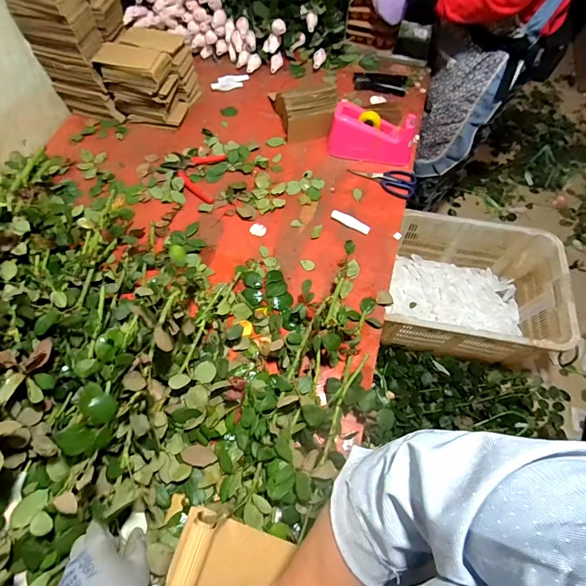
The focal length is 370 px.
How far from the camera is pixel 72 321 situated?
1.924 ft

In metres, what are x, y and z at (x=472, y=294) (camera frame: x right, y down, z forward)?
(0.769, 0.006, 1.576)

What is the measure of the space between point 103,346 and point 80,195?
0.50 meters

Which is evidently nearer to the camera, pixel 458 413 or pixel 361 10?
pixel 361 10

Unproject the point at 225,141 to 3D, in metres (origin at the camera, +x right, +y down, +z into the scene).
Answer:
(-0.175, -0.393, 0.952)

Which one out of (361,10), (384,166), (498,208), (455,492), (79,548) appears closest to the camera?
(455,492)

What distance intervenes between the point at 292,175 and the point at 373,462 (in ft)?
2.36

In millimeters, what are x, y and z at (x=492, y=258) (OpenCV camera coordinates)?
(854, -147, 1572)

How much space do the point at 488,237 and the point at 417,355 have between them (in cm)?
56.6

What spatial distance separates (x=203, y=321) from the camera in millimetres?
646

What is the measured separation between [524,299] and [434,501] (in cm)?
161.4

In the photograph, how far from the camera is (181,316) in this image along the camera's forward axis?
653mm

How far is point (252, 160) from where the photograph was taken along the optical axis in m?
0.91

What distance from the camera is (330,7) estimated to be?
1.11 meters

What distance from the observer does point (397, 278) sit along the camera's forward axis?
1588mm

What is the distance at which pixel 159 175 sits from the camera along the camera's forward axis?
0.89m

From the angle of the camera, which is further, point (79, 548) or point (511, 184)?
point (511, 184)

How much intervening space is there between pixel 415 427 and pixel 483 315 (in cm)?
55.3

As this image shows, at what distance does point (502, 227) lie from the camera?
146.1cm

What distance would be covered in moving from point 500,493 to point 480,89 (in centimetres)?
118.0

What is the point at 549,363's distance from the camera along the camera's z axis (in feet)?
5.16

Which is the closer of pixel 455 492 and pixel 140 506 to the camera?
pixel 455 492

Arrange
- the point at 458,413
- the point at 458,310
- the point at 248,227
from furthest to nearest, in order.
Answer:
the point at 458,310, the point at 458,413, the point at 248,227
